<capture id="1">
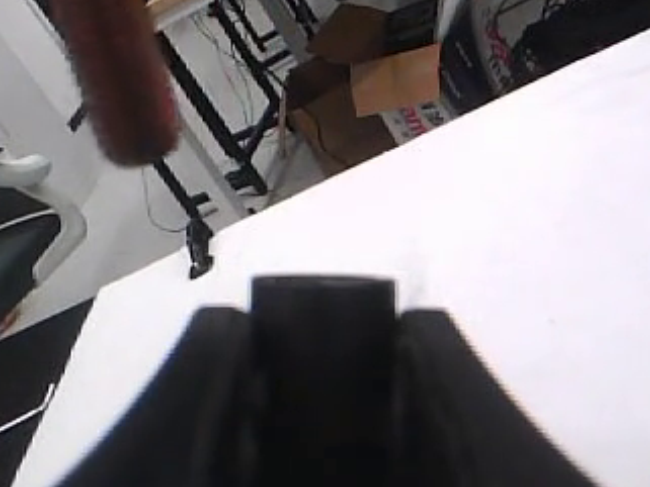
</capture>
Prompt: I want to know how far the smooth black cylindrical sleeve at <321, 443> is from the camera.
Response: 4.4 in.

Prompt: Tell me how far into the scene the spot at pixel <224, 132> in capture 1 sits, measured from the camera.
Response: 117.5 in.

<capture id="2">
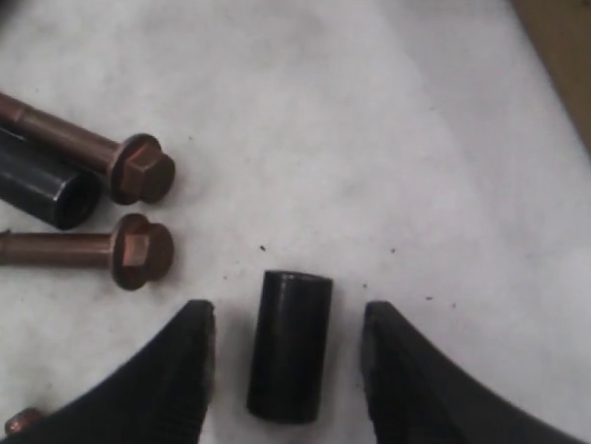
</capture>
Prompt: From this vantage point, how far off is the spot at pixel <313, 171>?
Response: 5.4 in.

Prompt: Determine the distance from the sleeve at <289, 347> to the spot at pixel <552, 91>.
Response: 3.8 in.

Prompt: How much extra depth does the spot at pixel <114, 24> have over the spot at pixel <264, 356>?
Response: 1.0 in.

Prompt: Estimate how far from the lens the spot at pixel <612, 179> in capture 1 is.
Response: 23.2 in.

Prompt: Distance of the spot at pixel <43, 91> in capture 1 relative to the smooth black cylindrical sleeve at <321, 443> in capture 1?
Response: 148.4 in.

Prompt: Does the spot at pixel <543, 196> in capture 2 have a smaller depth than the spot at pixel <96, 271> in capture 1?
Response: Yes.

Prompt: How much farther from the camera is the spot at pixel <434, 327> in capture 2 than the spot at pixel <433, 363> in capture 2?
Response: 1.6 in.

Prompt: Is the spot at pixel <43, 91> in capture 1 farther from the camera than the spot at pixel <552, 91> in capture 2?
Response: Yes.

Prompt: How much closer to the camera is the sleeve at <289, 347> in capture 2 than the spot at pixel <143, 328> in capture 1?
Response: 25.6 in.

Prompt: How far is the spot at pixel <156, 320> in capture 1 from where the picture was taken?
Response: 30.2 in.

